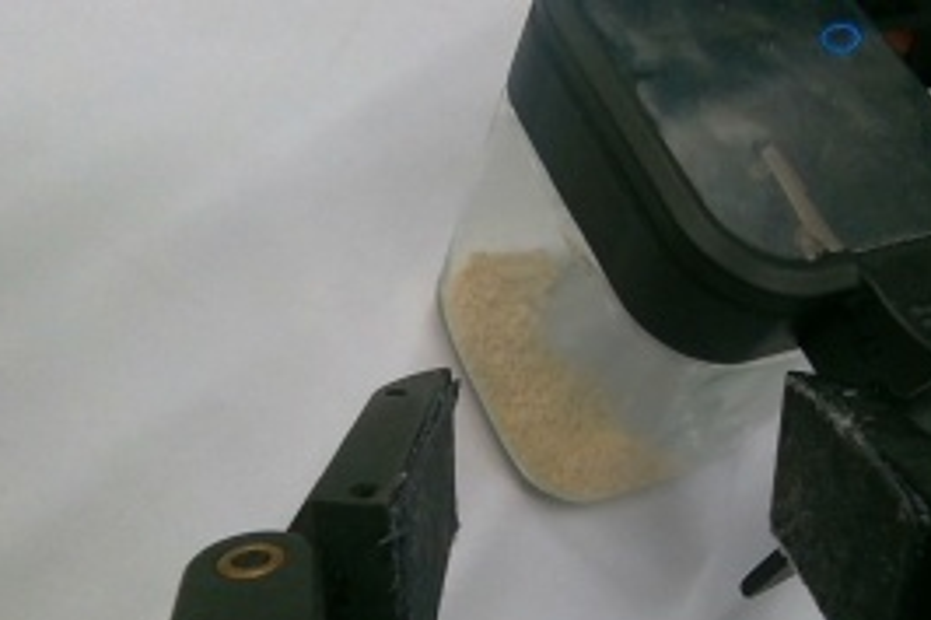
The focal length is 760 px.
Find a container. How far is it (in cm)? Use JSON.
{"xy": [726, 148], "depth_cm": 11.6}
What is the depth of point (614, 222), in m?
0.12
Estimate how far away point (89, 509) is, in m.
0.14
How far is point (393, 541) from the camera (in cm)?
7.7
